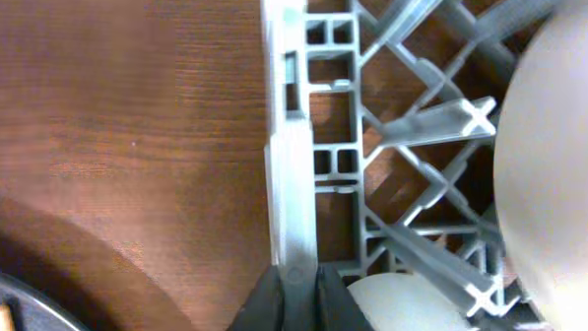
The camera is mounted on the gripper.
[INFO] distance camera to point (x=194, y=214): 18 centimetres
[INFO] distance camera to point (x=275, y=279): 8 centimetres
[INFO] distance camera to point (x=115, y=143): 18 centimetres
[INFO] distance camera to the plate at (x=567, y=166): 12 centimetres
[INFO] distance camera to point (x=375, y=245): 18 centimetres
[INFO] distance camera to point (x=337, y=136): 18 centimetres
